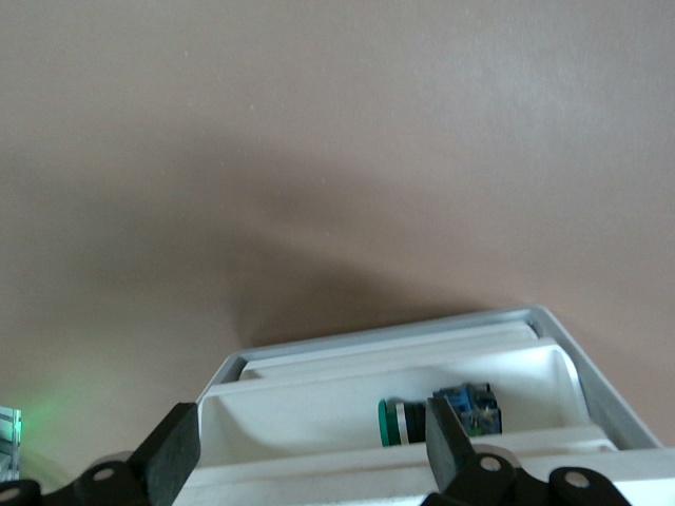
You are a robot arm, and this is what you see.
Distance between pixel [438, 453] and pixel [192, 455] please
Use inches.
3.4
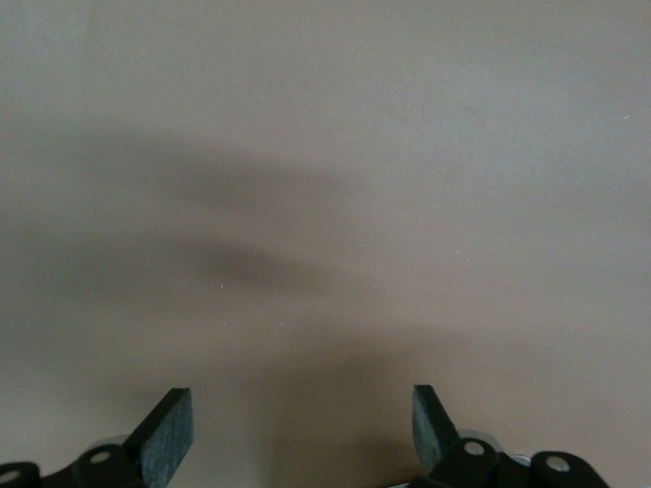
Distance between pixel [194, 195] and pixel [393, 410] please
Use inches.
10.7
